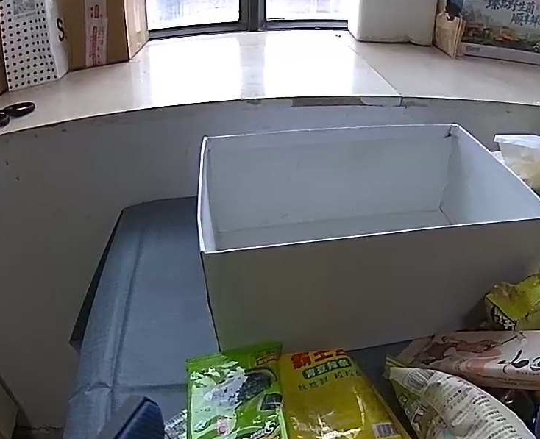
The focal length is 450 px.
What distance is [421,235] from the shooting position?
317 millimetres

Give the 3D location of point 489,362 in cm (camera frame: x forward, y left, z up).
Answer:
(28.1, -15.4, -10.0)

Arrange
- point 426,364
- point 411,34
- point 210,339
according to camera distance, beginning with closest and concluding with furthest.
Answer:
point 426,364
point 210,339
point 411,34

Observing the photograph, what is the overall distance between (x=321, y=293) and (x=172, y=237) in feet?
0.83

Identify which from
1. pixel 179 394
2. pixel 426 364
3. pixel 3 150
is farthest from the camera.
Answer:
pixel 3 150

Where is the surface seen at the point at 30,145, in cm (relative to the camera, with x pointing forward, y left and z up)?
(54.8, 32.8, 10.6)

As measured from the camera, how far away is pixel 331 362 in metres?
0.33

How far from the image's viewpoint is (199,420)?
0.938 ft

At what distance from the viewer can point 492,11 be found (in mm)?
763

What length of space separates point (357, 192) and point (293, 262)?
0.770 ft

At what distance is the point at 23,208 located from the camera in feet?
1.95

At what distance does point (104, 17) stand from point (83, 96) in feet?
0.78

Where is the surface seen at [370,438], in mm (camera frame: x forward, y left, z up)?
(274, -64, -148)

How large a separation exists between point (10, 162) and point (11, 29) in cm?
32.1

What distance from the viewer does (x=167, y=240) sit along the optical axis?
52.9 cm

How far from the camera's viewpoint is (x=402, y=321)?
0.37m

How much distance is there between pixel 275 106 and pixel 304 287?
29.8 cm

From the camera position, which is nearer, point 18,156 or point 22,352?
point 18,156

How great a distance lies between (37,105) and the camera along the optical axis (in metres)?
0.62

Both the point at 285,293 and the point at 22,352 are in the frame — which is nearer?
the point at 285,293

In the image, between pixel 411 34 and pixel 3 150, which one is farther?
pixel 411 34

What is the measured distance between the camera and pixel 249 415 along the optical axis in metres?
0.28

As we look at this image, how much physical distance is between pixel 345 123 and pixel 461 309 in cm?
29.5
